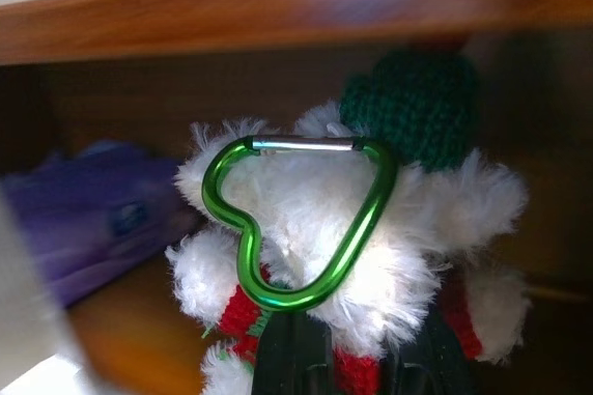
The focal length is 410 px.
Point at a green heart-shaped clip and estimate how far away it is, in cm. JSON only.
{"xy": [269, 297], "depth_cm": 7.9}
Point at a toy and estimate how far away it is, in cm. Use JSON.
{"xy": [452, 201], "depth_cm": 8.1}
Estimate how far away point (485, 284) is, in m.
0.095
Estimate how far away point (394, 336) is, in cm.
7.6
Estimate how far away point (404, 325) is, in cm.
7.7
